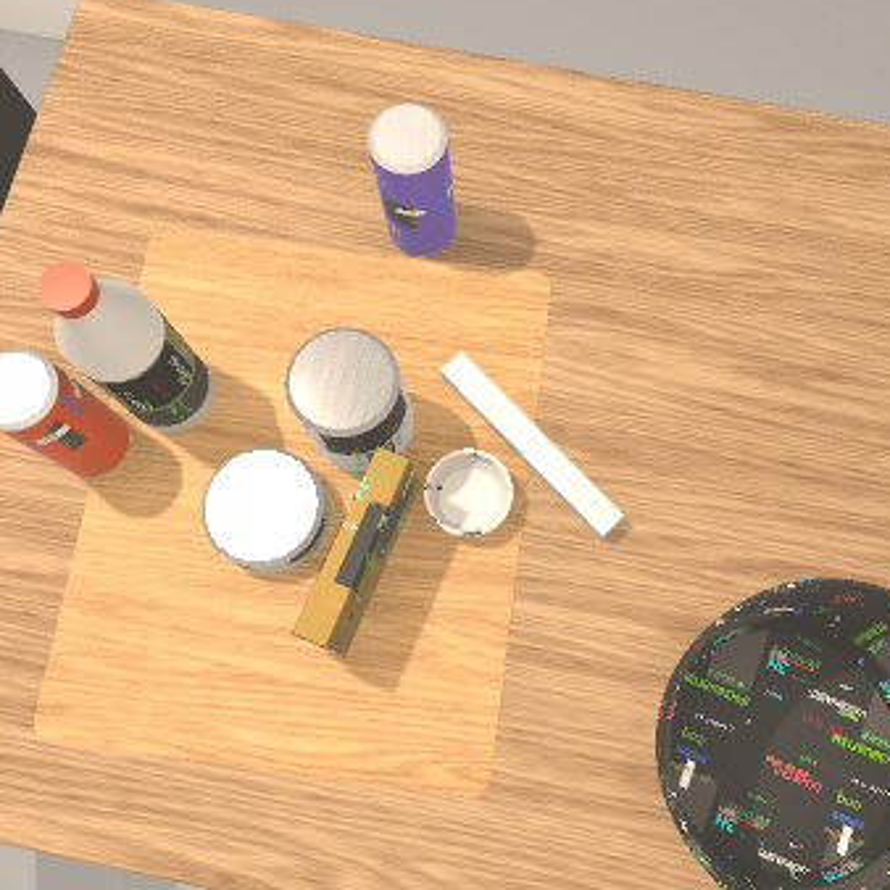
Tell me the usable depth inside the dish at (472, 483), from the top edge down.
21 mm
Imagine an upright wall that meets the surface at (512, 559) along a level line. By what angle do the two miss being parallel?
87 degrees
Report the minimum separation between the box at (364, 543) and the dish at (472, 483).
6 mm
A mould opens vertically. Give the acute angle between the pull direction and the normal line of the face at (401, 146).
0 degrees
